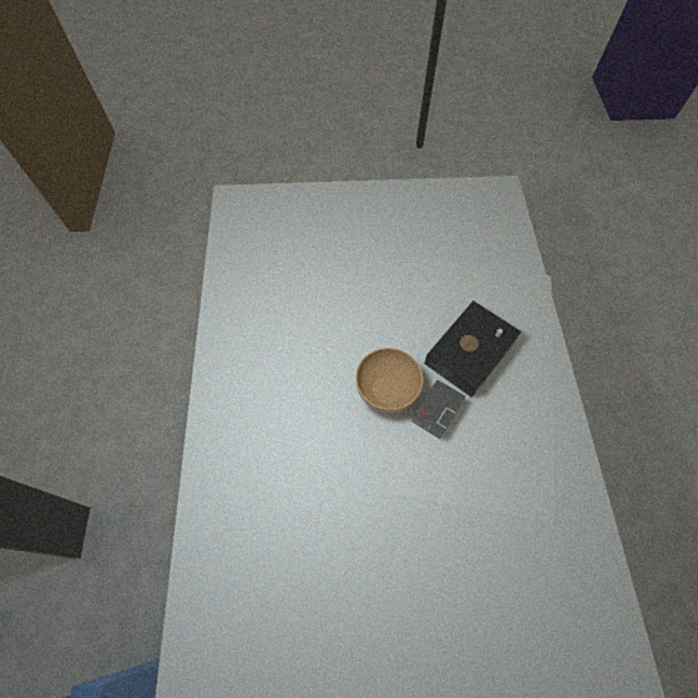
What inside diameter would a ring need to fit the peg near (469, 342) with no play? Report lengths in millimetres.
44 mm.

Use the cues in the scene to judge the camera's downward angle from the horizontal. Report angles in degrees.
63°.

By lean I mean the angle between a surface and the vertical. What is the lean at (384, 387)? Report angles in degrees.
90°.

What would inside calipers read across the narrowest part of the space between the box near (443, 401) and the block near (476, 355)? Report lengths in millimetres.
26 mm.

